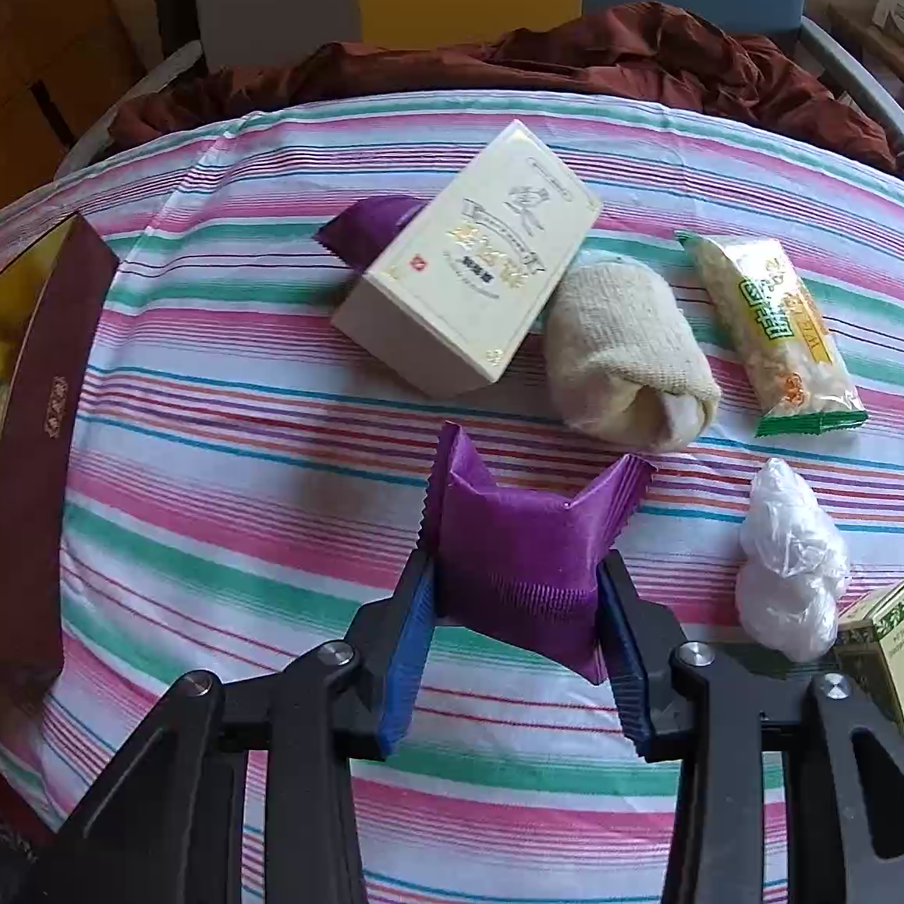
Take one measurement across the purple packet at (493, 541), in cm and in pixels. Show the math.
Real size ≈ 4.5 cm
Edges: (421, 525), (596, 565)
Size in the image = √((596 − 421)² + (565 − 525)²) = 180 px
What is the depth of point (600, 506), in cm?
11.6
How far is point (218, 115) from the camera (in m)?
0.345
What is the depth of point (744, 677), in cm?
7.0
